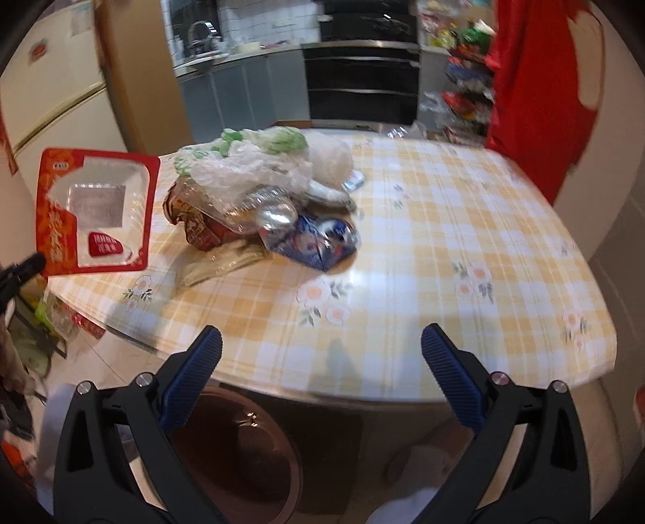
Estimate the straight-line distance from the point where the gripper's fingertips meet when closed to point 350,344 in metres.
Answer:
0.121

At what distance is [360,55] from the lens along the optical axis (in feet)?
4.511

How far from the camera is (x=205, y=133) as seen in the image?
48.49 inches

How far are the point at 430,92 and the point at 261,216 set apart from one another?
1863mm

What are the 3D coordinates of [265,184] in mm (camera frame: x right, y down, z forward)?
(-64, -83, 264)

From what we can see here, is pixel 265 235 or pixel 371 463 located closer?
pixel 265 235

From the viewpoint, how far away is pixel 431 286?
272mm

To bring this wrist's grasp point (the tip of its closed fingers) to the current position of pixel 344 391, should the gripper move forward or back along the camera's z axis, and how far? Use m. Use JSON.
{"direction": "forward", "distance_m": 0.076}

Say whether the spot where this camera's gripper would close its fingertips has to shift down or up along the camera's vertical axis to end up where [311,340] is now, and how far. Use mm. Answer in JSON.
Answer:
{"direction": "down", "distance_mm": 47}

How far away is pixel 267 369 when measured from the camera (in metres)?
0.224

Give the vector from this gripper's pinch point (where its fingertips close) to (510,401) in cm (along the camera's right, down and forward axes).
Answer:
(5.9, 0.9, -7.8)

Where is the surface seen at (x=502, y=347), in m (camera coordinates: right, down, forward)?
(0.198, 0.098, 0.207)

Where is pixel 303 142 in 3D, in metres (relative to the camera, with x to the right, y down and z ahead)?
(-0.024, -0.147, 0.289)

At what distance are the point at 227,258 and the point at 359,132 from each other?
6.223 ft

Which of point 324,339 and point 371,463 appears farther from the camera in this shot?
point 371,463

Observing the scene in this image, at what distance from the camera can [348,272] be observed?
29.6 centimetres

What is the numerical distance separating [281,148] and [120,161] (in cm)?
19.2

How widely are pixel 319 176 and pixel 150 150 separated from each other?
0.956 m

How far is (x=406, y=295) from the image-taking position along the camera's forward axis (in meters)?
0.268

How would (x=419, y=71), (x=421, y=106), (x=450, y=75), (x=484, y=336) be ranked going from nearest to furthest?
(x=484, y=336) < (x=450, y=75) < (x=421, y=106) < (x=419, y=71)

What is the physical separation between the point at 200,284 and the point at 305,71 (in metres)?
1.998

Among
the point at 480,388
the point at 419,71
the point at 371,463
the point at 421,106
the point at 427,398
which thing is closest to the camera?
the point at 480,388

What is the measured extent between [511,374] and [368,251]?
0.235 m

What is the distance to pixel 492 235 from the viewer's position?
31.9cm

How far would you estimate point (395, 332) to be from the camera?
0.787 ft

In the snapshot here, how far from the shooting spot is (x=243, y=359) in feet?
0.760

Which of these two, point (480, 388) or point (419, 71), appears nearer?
point (480, 388)
